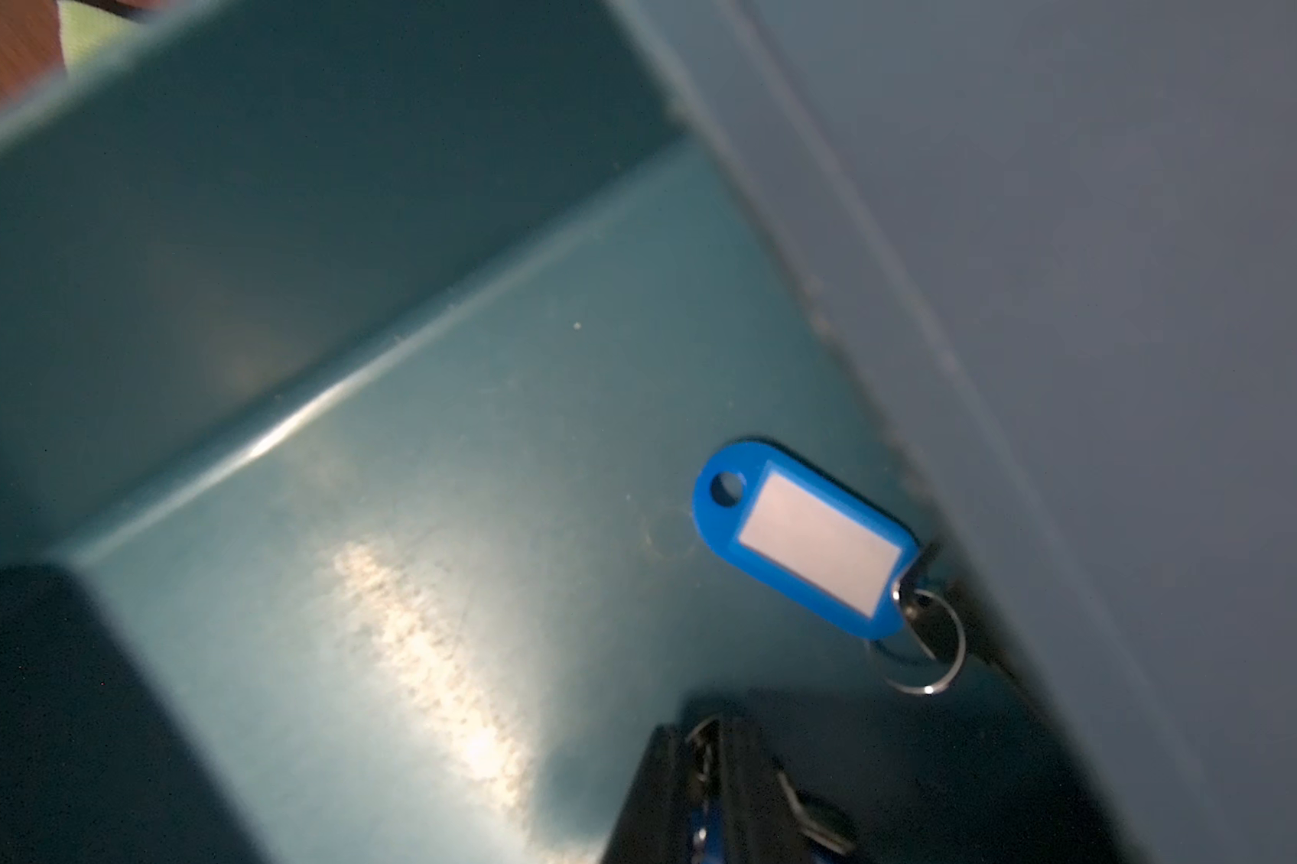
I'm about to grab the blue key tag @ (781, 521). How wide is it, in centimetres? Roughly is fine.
Somewhere near 2 centimetres.

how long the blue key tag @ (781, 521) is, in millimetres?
42 millimetres.

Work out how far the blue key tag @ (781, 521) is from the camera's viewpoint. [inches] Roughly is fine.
Close to 4 inches.

